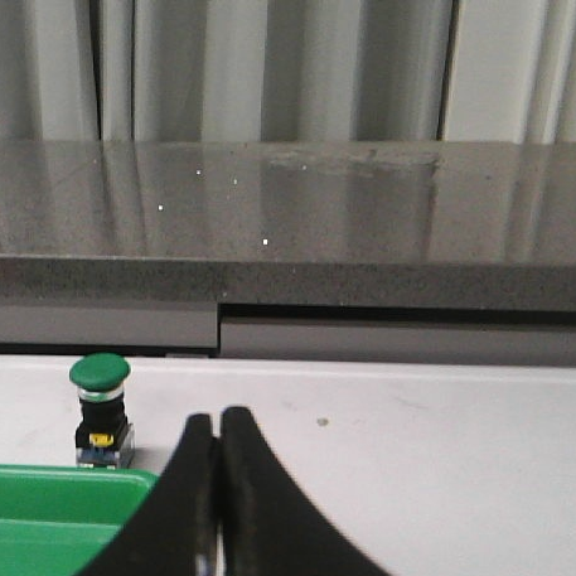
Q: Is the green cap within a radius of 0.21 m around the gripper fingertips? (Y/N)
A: N
